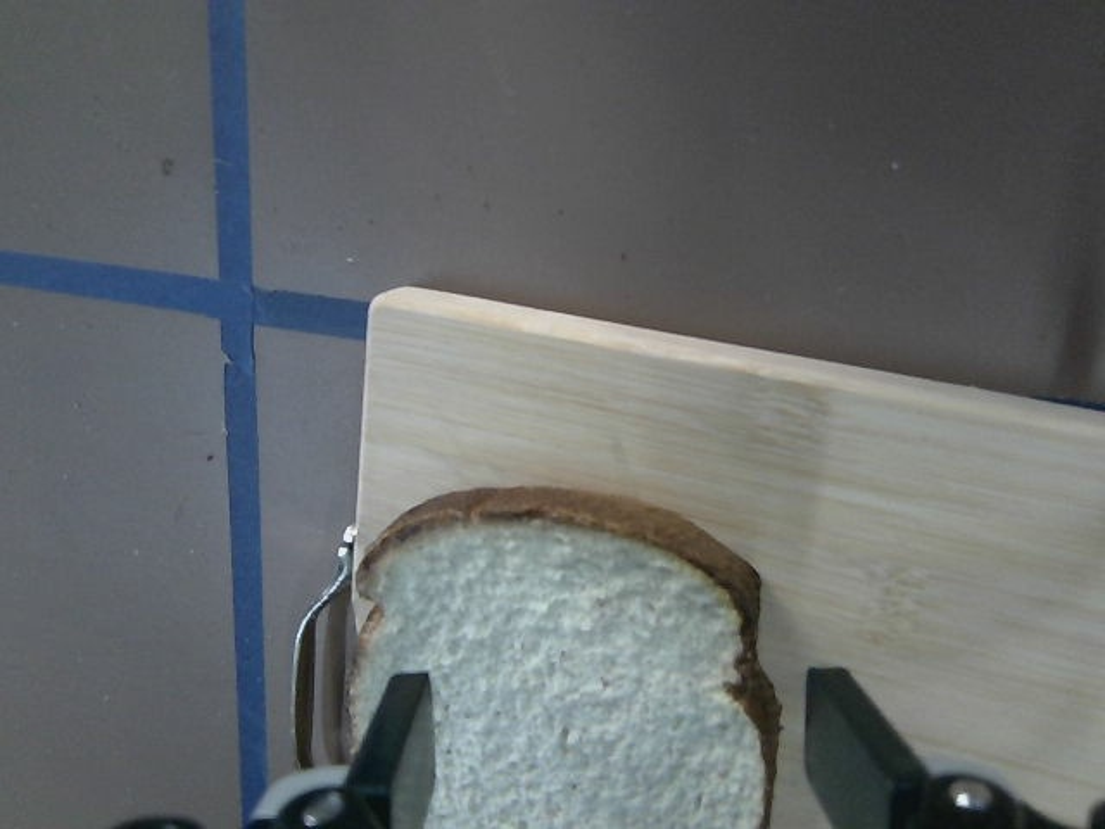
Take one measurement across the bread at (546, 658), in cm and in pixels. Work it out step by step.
Physical size ≈ 9.2 cm
Opposite edges: (356, 658), (757, 658)
Size in pixels = 757 − 356 = 401 px
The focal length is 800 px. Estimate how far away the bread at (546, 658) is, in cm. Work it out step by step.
Depth = focal length × physical size / size in pixels = 800 × 9.2 / 401 = 18.4 cm
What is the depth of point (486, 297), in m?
0.186
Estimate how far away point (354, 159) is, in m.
0.186
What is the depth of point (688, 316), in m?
0.174
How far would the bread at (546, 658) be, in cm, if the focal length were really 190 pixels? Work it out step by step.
Depth = focal length × physical size / size in pixels = 190 × 9.2 / 401 = 4.4 cm
